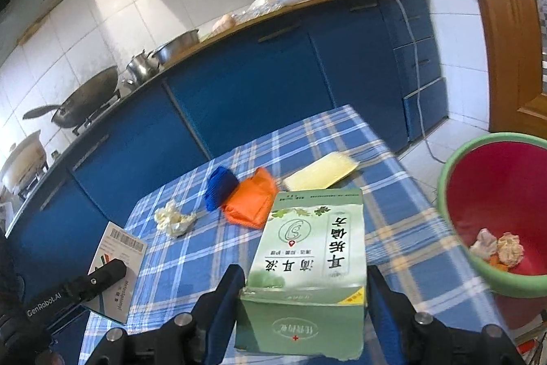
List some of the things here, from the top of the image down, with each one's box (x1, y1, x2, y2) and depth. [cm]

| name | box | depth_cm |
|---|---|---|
| metal pot | [152, 29, 199, 65] | 68.9 |
| metal pot | [126, 50, 160, 86] | 75.3 |
| yellow sponge | [283, 151, 359, 191] | 29.9 |
| blue cloth | [204, 166, 239, 212] | 30.9 |
| orange cloth | [221, 167, 279, 229] | 29.8 |
| crumpled white paper | [154, 199, 197, 237] | 32.5 |
| crumpled white paper | [469, 228, 497, 260] | 38.0 |
| crumpled white paper | [497, 232, 524, 268] | 34.7 |

